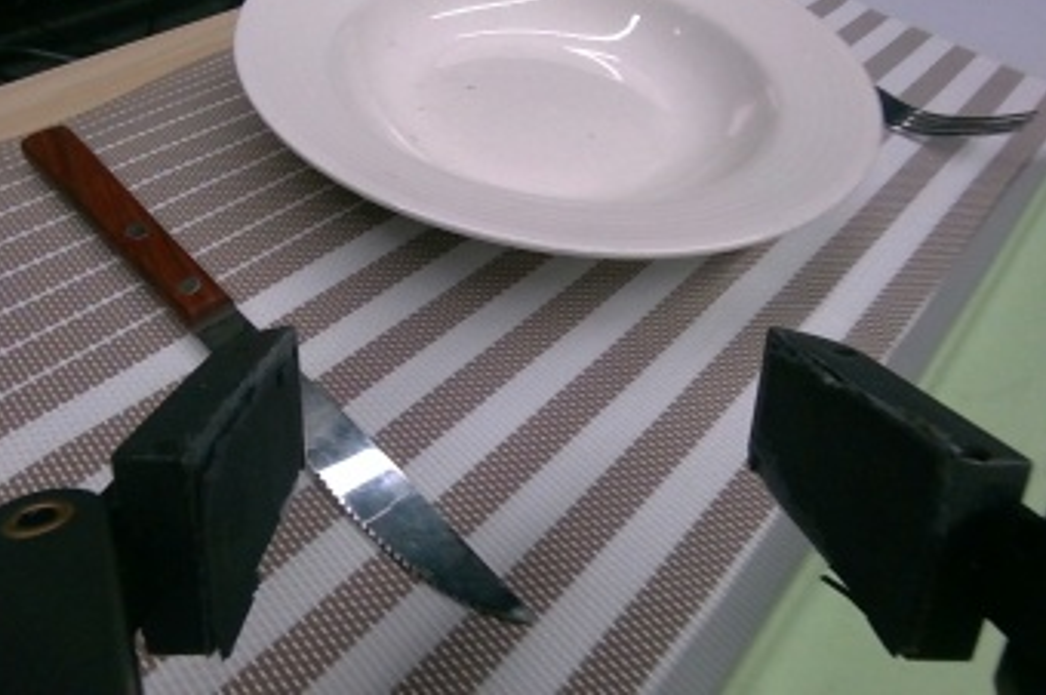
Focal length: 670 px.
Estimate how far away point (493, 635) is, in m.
0.137
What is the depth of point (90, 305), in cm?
18.0
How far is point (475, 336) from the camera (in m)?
0.185
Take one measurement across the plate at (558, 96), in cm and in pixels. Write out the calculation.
True span ≈ 19.2 cm
Edges: (256, 107), (878, 107)
Span in pixels = 878 - 256 = 622 px
